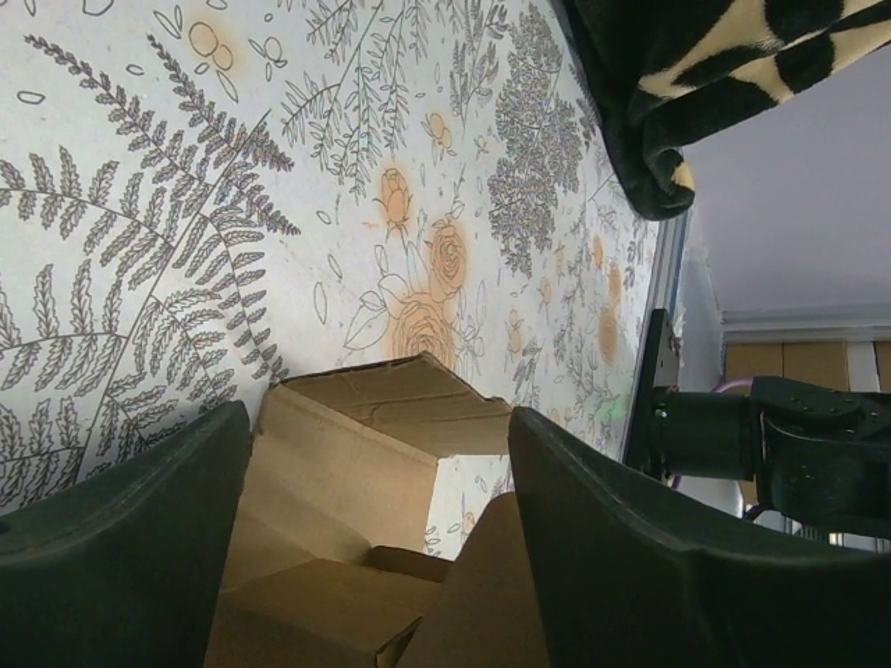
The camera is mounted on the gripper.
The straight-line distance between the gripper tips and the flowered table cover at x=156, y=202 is 73 millimeters.
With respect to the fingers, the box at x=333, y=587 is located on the left.
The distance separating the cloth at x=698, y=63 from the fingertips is 315 millimeters.
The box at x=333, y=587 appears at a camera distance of 151 millimeters.
